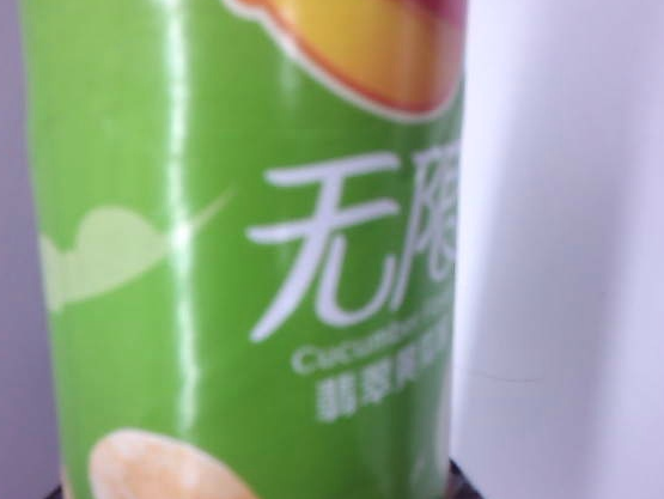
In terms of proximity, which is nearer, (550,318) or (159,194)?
(159,194)

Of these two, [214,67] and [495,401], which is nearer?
[214,67]

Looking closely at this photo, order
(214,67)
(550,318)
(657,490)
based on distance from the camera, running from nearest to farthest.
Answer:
(214,67), (657,490), (550,318)

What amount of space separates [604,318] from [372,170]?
0.882 feet

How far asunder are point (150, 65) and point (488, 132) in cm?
33.0

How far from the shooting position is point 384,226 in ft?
0.232

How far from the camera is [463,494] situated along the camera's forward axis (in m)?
0.087

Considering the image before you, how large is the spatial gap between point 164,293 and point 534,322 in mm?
283

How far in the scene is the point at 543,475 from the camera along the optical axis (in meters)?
0.286

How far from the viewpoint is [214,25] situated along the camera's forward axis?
6.3cm

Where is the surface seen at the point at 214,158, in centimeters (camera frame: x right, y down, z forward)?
(-1.4, -1.1, 6.5)

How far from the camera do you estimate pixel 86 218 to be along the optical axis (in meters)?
0.069

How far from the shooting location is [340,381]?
0.228 ft

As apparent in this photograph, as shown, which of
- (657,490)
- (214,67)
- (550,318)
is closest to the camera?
(214,67)

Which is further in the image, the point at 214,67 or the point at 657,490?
the point at 657,490

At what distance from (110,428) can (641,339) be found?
0.933ft

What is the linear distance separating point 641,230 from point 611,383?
8.4 cm

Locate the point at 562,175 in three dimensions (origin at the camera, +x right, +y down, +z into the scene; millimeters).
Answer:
(139, -45, 330)

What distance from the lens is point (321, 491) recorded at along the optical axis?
0.070 metres

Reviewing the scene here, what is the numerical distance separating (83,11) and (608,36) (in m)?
0.355

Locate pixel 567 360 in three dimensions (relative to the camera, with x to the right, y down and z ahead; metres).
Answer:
(0.128, 0.060, 0.297)

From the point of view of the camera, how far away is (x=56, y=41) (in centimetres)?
6.9

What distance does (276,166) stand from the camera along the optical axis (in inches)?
2.59
